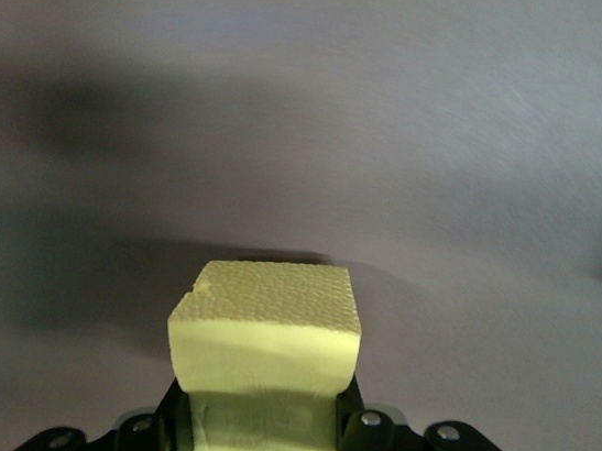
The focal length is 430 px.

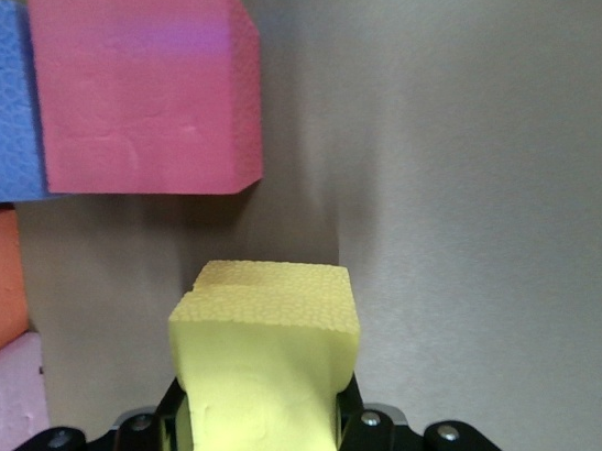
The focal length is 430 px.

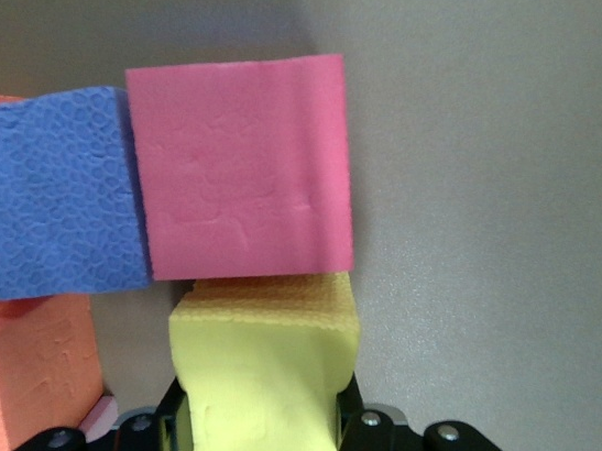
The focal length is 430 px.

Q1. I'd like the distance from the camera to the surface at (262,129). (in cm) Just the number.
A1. 12

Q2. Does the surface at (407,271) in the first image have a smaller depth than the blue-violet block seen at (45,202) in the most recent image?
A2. no

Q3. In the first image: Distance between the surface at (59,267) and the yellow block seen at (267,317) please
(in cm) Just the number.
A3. 14

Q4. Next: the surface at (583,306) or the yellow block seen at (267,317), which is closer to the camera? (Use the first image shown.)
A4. yellow block seen at (267,317)

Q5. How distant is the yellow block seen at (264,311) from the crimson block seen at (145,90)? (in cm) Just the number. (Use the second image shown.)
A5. 8

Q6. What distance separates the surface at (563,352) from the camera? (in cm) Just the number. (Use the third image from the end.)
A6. 20

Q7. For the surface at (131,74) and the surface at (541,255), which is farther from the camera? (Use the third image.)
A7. surface at (541,255)

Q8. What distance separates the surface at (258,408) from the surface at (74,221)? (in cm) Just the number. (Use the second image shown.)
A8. 12

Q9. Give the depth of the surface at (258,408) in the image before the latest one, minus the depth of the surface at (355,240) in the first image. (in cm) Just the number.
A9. -6

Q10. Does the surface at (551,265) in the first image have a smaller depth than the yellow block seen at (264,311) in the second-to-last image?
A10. no

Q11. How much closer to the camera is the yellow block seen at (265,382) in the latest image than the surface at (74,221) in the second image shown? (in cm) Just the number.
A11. 6

